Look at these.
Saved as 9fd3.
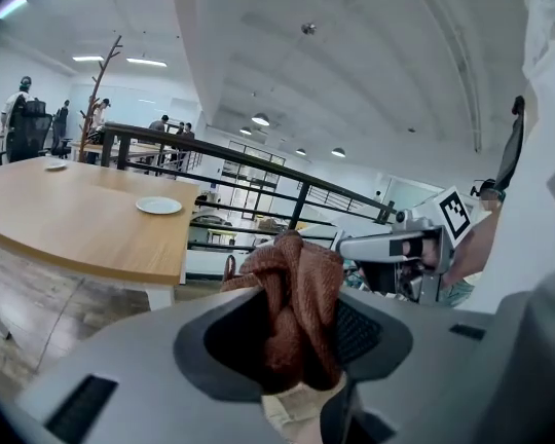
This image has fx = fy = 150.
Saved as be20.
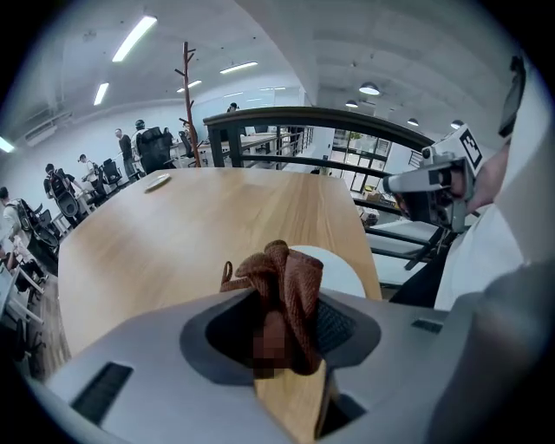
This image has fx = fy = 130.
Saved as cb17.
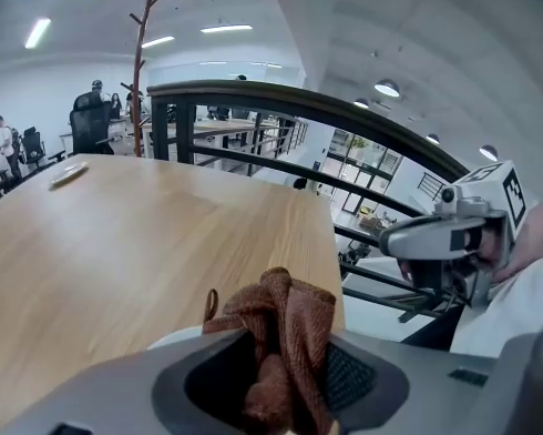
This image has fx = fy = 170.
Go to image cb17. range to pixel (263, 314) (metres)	0.08
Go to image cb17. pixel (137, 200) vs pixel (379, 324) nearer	pixel (137, 200)
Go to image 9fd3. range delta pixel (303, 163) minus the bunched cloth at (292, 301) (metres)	7.42
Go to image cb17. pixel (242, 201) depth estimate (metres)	0.36
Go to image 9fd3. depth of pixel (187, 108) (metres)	3.72
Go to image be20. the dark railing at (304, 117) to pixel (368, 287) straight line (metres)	0.60
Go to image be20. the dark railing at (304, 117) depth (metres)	0.44
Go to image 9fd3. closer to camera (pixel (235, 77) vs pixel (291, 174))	pixel (291, 174)
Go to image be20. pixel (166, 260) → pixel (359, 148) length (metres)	7.02
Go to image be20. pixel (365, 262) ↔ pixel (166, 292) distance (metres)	0.33
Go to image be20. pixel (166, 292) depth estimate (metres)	0.15
